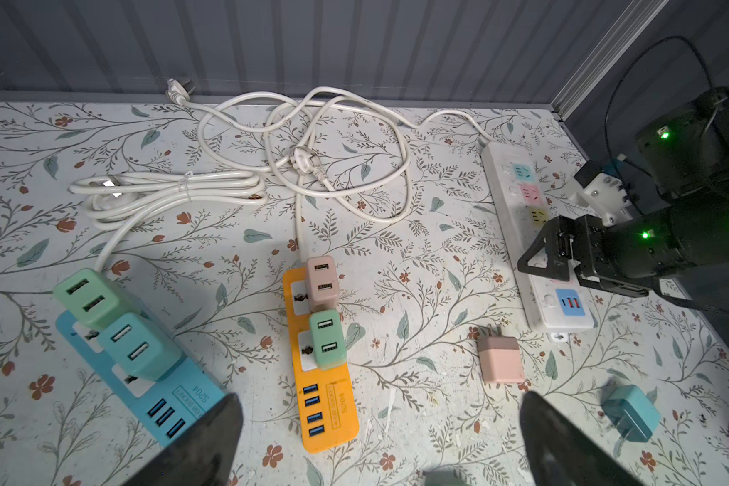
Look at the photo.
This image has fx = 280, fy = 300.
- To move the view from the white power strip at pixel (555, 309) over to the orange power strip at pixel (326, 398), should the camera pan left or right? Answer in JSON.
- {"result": "left"}
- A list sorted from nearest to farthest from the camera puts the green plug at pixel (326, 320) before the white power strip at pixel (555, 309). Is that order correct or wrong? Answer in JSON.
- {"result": "correct"}
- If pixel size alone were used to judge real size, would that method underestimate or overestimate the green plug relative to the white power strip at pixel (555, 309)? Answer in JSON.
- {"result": "overestimate"}
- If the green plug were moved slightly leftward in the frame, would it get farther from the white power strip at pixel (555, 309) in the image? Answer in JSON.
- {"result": "yes"}
